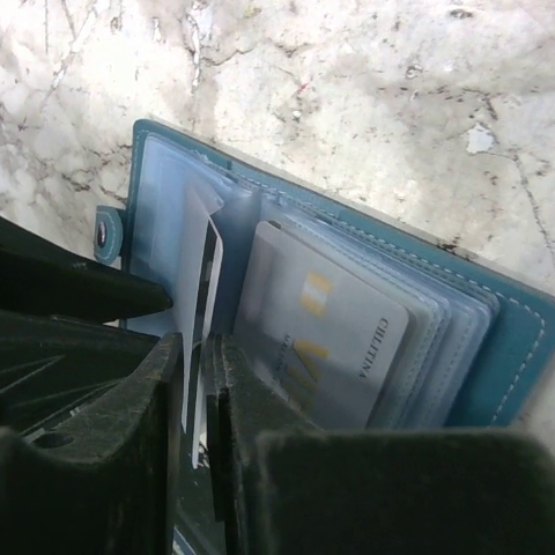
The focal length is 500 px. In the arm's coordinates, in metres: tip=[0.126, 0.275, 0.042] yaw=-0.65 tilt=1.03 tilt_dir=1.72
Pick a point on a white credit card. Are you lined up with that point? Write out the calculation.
White credit card: pixel (319, 328)
Where the gripper would land if lowered straight down: (242, 329)
Gap right in the image ≈ 0.033 m
Gap up in the image ≈ 0.008 m
Image right, in the arm's axes = (cos(yaw), sin(yaw)) = (cos(-0.65), sin(-0.65)) = (0.796, -0.605)
Image up, in the arm's axes = (-sin(yaw), cos(yaw)) = (0.605, 0.796)
Move = gap right × image right + gap up × image up = 0.033 × (0.796, -0.605) + 0.008 × (0.605, 0.796) = (0.031, -0.014) m
Target = tip + move = (0.126, 0.275) + (0.031, -0.014) = (0.157, 0.261) m
Length of the move = √(0.031² + (-0.014)²) = 0.034 m
Lined up (within 0.02 m)? 0.034 ≥ 0.02, so no
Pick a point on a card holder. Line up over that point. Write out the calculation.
Card holder: pixel (524, 335)
Where the gripper would land if lowered straight down: (242, 329)
Gap right in the image ≈ 0.077 m
Gap up in the image ≈ 0.016 m
Image right, in the arm's axes = (cos(yaw), sin(yaw)) = (cos(-0.65), sin(-0.65)) = (0.796, -0.605)
Image up, in the arm's axes = (-sin(yaw), cos(yaw)) = (0.605, 0.796)
Move = gap right × image right + gap up × image up = 0.077 × (0.796, -0.605) + 0.016 × (0.605, 0.796) = (0.071, -0.034) m
Target = tip + move = (0.126, 0.275) + (0.071, -0.034) = (0.197, 0.241) m
Length of the move = √(0.071² + (-0.034)²) = 0.079 m
Lined up before moving (within 0.02 m)? 0.079 ≥ 0.02, so no
